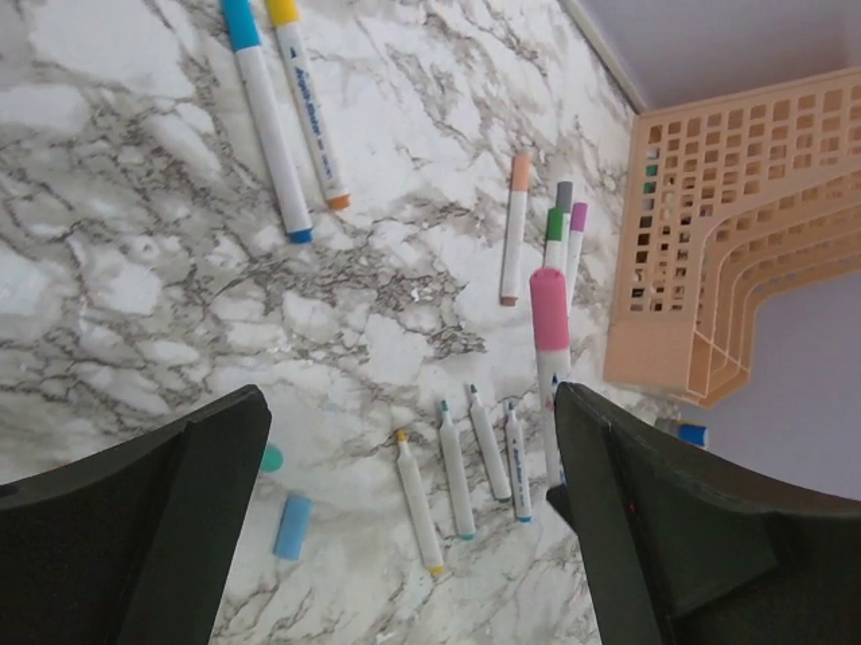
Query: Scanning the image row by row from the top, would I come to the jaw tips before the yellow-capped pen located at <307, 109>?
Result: No
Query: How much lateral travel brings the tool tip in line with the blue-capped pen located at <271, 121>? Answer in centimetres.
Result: 7.0 cm left
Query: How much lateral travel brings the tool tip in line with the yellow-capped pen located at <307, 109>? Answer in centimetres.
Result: 5.7 cm left
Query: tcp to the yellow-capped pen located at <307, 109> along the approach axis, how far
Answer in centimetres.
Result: Around 17.8 cm
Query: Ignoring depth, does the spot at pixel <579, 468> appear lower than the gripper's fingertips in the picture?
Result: Yes
